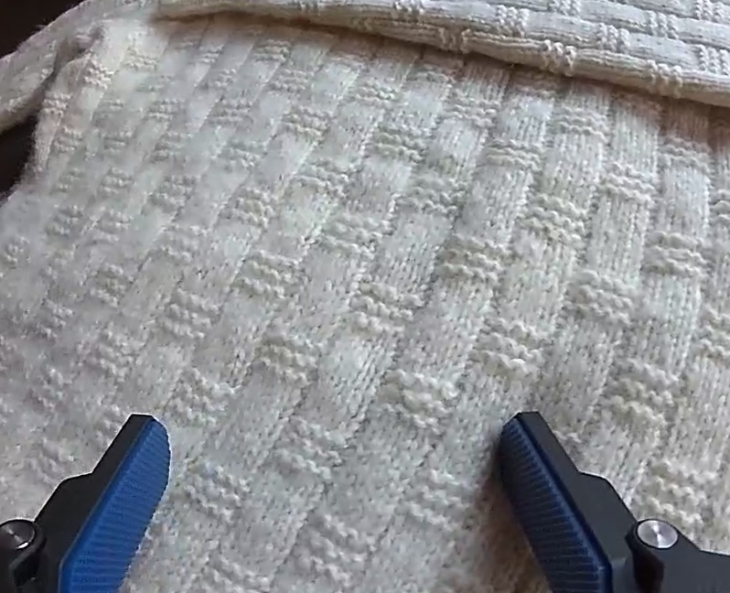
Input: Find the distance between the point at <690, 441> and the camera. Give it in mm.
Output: Roughly 107 mm from the viewpoint.
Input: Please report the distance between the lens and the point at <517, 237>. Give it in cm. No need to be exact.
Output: Roughly 14 cm.
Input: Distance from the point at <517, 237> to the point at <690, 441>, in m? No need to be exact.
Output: ~0.07 m
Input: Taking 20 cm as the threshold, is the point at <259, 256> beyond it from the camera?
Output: No.
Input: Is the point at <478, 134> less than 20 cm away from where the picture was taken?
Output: Yes.
